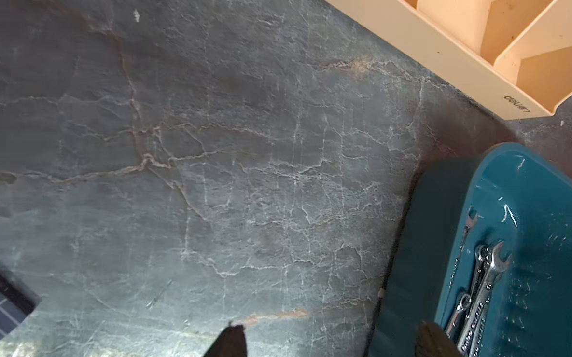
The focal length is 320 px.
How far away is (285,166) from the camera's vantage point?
0.708 ft

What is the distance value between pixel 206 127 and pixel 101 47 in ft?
0.21

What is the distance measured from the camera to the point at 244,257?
20.9cm

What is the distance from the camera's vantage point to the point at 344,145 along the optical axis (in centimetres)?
23.0

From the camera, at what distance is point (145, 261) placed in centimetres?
19.2

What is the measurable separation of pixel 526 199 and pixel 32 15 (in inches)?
14.28

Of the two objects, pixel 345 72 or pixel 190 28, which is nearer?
pixel 190 28

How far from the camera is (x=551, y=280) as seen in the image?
0.26 meters

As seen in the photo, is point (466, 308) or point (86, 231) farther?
point (466, 308)

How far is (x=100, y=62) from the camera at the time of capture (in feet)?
0.59

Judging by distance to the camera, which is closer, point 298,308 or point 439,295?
point 439,295

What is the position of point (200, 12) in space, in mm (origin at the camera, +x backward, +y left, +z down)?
(-194, 49, -92)

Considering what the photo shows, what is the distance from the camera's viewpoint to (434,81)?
0.26 metres

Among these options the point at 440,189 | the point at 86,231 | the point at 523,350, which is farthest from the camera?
the point at 523,350

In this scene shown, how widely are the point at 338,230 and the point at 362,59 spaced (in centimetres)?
12.0

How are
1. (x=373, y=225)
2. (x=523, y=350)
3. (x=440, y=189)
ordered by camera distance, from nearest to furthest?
(x=440, y=189), (x=373, y=225), (x=523, y=350)

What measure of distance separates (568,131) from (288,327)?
0.37m

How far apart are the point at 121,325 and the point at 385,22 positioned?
231 mm

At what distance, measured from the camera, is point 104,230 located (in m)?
0.18

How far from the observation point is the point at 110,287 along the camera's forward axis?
18.7 centimetres

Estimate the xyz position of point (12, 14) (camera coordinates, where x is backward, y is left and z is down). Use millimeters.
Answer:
(-168, 126, -73)

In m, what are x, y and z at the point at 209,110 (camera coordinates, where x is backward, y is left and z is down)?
(-0.199, 0.043, -0.038)

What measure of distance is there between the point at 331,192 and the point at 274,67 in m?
0.09
